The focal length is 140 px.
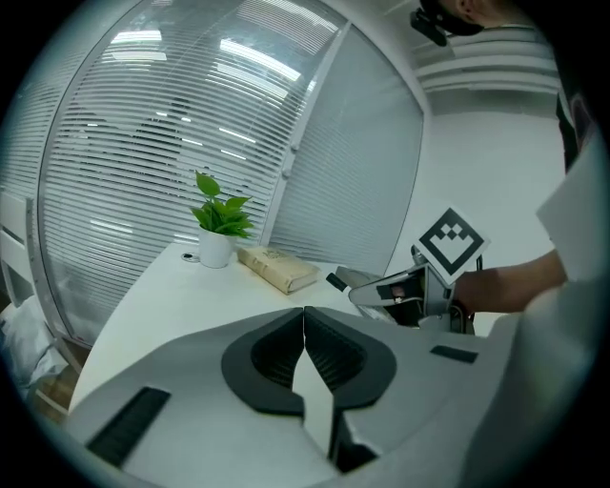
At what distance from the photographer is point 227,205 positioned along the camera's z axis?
1.205 ft

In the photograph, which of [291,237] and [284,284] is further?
[291,237]

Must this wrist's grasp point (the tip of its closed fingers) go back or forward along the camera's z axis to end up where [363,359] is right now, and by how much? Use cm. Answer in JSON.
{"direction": "back", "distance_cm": 6.1}

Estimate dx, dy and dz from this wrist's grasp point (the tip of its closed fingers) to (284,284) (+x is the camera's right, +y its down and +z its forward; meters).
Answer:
(-0.055, 0.048, 0.218)

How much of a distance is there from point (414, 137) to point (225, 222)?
1.522 meters

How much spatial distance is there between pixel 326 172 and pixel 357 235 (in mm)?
420

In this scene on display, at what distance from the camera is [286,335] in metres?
0.082

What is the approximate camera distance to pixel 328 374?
7.6 centimetres

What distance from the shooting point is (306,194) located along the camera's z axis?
588 millimetres

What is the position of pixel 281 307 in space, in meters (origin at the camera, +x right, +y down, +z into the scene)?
(-0.047, 0.137, 0.279)

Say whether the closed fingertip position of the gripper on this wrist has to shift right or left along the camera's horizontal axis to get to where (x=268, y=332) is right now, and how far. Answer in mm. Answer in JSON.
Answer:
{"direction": "left", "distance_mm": 27}

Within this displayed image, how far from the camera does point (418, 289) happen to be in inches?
5.29

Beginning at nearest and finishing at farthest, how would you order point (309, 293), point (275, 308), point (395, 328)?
1. point (395, 328)
2. point (275, 308)
3. point (309, 293)

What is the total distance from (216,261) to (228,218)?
0.373 ft

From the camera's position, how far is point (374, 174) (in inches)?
29.67

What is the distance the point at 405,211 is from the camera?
106.7 centimetres

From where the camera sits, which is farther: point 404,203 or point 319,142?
point 404,203

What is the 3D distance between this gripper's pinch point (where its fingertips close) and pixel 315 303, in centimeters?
24.4

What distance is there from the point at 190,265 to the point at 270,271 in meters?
0.205

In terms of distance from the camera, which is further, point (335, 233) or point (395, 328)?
point (335, 233)

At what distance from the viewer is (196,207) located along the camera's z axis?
393 millimetres

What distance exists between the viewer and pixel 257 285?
332 millimetres

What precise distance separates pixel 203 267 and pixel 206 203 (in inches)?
6.38

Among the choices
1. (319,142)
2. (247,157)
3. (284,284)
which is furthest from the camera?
(319,142)

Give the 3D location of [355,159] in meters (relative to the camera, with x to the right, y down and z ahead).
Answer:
(0.259, -0.419, 0.656)

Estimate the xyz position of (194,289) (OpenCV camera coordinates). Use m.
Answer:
(-0.213, 0.093, 0.232)

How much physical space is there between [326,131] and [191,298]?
739 mm
